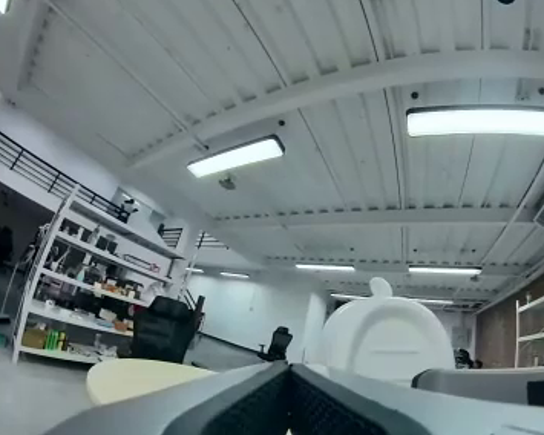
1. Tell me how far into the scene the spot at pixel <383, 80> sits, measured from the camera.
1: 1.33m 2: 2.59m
1: 1.33m
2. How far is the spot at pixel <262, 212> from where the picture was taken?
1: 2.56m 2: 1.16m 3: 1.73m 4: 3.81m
4: 3.81m
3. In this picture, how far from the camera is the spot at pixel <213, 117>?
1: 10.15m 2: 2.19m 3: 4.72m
2: 2.19m
